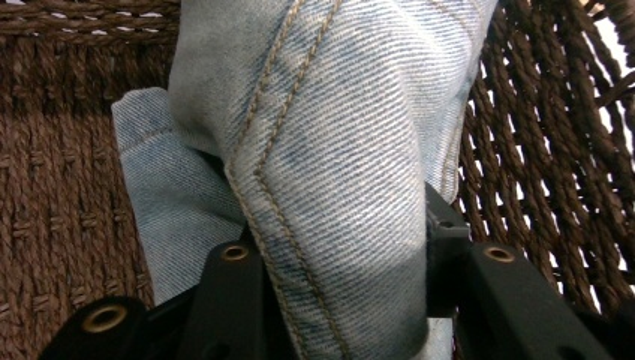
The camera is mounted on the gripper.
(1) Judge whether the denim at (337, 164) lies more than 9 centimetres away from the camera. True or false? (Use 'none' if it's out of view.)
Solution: false
